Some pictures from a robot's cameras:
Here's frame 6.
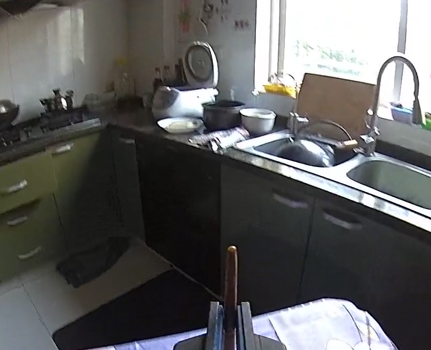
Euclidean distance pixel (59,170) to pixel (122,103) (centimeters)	84
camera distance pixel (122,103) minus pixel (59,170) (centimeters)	67
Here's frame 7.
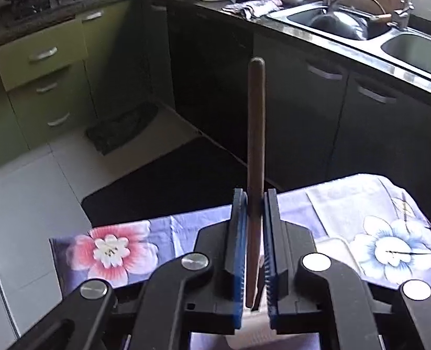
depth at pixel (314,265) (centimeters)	8
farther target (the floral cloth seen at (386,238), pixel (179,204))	pixel (179,204)
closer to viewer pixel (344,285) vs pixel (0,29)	pixel (344,285)
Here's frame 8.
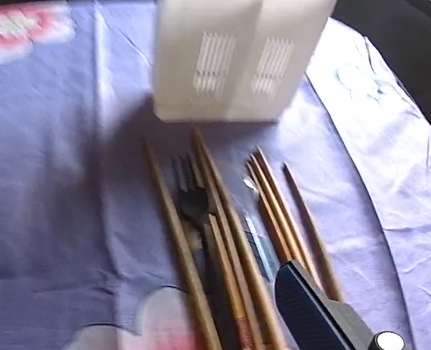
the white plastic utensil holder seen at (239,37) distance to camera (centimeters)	27
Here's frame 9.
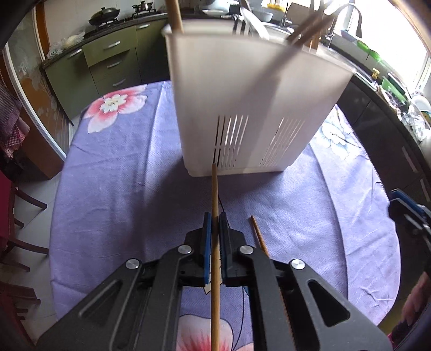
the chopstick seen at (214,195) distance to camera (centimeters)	14
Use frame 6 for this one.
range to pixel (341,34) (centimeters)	142
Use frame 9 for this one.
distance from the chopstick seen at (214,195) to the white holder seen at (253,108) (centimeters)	7
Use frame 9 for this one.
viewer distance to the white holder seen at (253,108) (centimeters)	11
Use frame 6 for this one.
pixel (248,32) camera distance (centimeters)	165
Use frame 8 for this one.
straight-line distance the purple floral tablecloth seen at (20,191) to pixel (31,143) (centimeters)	5
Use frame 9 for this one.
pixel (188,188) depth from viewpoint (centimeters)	19
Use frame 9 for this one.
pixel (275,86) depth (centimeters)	9
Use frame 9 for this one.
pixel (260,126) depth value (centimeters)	13
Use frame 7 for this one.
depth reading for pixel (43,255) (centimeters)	131
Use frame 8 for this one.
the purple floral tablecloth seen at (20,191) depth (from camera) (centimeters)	25
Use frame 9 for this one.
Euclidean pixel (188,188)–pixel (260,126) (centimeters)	11
